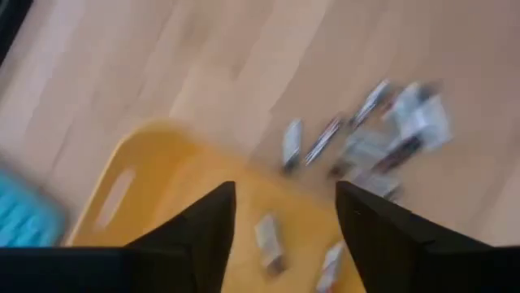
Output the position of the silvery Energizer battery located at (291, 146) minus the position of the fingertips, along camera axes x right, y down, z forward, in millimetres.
(16, -21, 128)
